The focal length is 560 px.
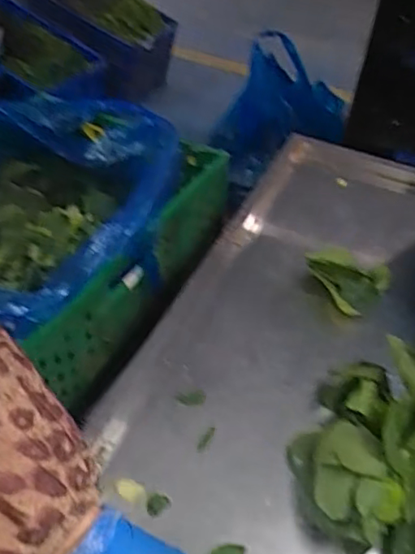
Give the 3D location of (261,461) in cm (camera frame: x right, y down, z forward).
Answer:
(5.0, 17.1, 51.1)

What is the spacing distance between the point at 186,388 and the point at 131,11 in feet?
7.285

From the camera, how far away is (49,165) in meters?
0.975

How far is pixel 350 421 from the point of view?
518 mm

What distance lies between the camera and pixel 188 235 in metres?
0.920

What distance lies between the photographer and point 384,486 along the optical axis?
44.1 cm

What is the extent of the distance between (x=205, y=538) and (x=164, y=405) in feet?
0.435

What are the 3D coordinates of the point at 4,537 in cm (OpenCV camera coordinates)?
(-11.6, 14.8, 31.6)

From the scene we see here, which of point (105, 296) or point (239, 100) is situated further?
point (239, 100)

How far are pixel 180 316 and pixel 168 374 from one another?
84mm

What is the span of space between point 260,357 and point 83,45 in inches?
80.50

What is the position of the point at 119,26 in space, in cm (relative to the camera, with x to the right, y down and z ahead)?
(-35.7, -102.0, 237.3)

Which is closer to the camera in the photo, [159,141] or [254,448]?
[254,448]

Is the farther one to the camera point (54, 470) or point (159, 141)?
point (159, 141)

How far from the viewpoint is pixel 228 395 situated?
0.568 meters

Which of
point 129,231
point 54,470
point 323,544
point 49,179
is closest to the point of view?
point 54,470

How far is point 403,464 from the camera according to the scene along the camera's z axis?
0.463 m

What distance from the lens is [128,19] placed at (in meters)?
2.370

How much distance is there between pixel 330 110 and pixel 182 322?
1252 mm

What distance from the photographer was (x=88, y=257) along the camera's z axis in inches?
28.14

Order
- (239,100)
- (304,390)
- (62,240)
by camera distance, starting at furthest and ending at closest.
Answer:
(239,100), (62,240), (304,390)

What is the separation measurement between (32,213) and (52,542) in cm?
61.2

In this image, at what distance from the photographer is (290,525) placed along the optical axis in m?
0.470
